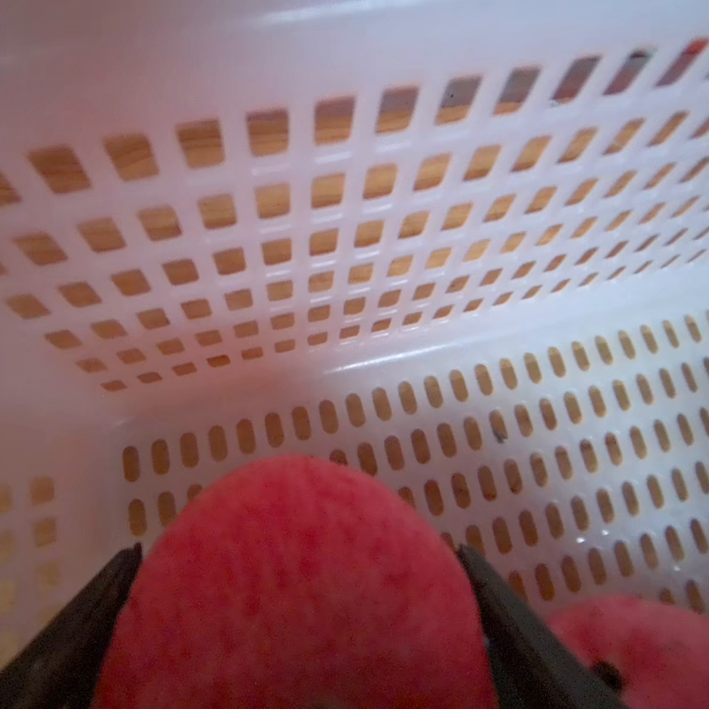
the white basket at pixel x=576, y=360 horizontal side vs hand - right
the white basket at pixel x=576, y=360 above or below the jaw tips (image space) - above
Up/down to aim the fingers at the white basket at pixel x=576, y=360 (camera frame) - up
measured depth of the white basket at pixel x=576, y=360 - 15cm
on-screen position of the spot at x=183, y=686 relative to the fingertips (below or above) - below
